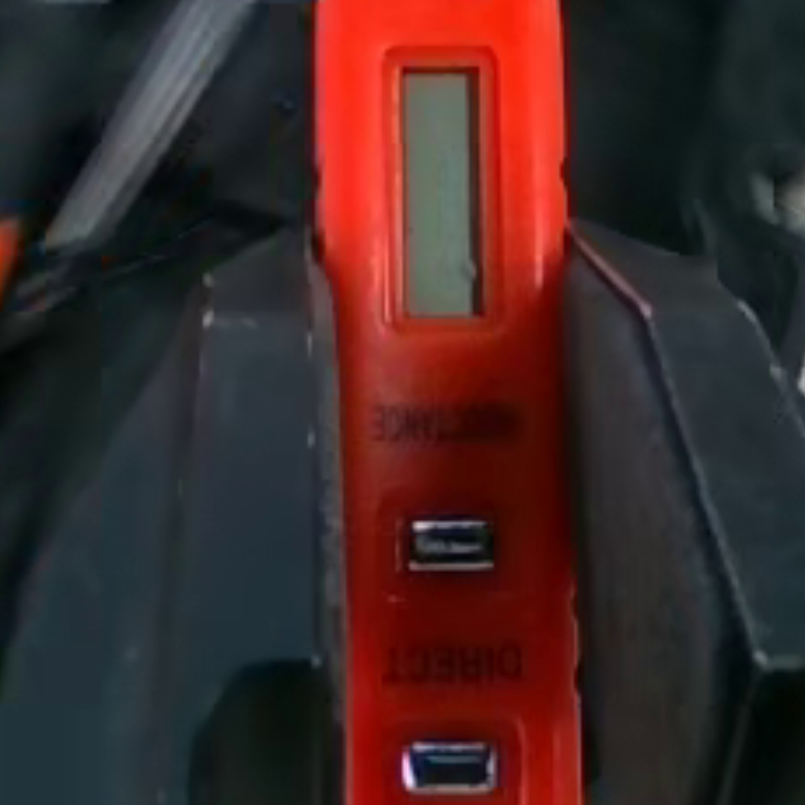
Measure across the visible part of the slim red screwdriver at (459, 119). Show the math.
True span ≈ 1.7 cm
Endpoints: (316, 124), (561, 117)
Span in the image = √((561 - 316)² + (124 - 117)²) = 245 px
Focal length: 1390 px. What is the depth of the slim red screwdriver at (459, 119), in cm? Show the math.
Distance = focal length · true span / span in the image = 1390 · 1.7 / 245 = 9.6 cm
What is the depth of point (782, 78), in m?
0.201
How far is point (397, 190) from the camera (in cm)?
9.3
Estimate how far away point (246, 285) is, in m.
0.089
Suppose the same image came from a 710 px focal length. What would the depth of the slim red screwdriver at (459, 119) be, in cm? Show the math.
Distance = focal length · true span / span in the image = 710 · 1.7 / 245 = 4.9 cm
